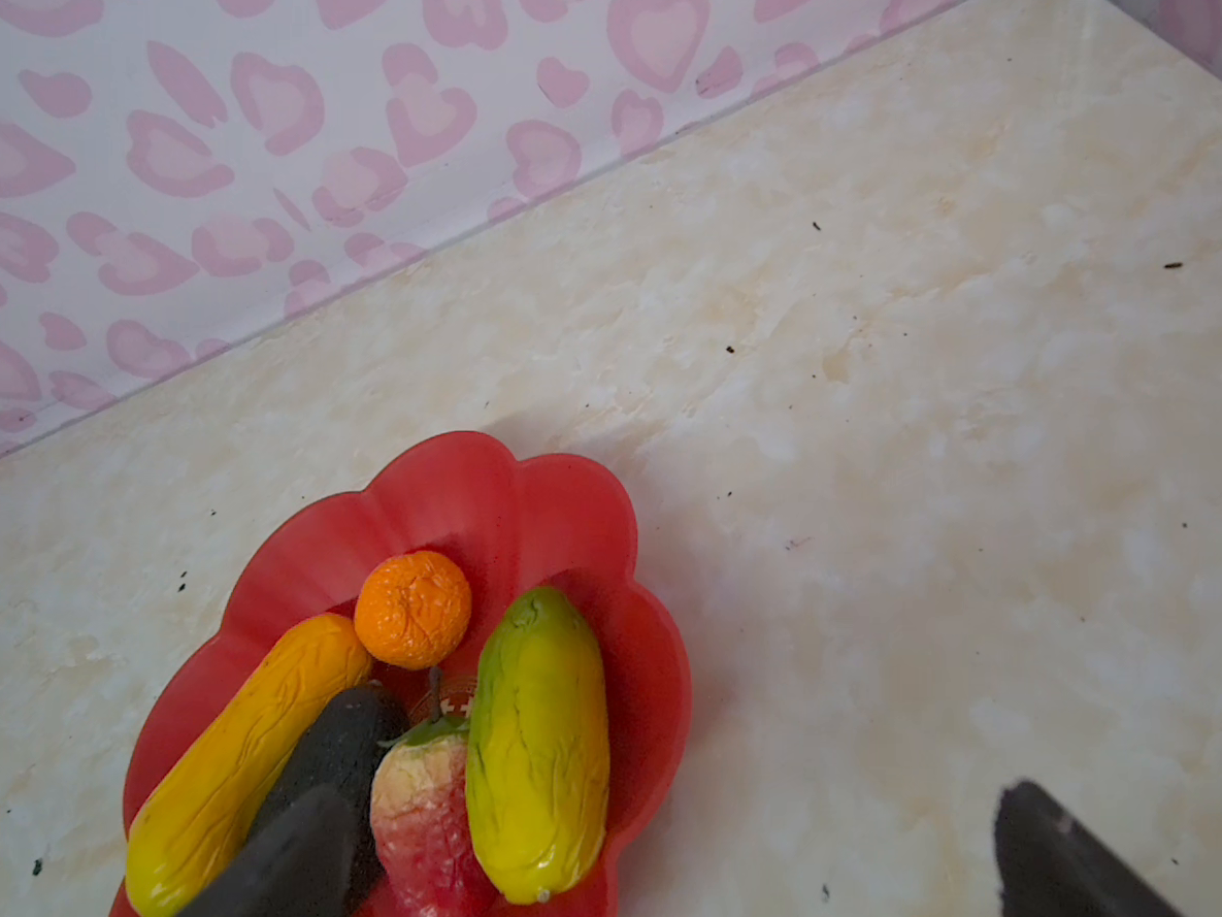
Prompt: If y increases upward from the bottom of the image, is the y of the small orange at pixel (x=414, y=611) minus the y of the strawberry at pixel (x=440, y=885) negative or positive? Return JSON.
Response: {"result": "positive"}

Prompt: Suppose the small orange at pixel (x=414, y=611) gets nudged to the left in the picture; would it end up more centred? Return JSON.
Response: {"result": "no"}

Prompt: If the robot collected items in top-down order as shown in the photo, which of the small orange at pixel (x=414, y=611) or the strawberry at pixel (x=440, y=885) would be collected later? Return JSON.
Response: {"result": "the strawberry"}

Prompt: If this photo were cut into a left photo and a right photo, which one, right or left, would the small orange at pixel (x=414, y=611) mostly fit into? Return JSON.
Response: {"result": "left"}

